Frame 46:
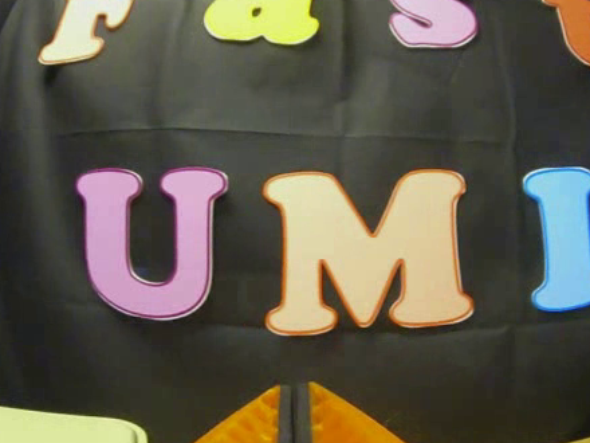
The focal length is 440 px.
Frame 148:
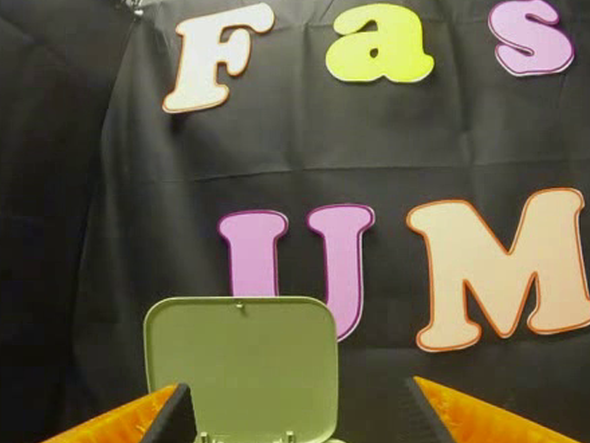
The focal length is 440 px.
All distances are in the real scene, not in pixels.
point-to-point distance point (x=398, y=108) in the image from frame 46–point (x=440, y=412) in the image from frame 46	62cm
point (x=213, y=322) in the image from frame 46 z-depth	71cm
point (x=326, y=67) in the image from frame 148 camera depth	85cm
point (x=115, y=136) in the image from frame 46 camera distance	73cm
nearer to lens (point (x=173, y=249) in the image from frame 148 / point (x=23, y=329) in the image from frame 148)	Point (x=23, y=329) in the image from frame 148
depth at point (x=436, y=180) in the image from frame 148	75cm
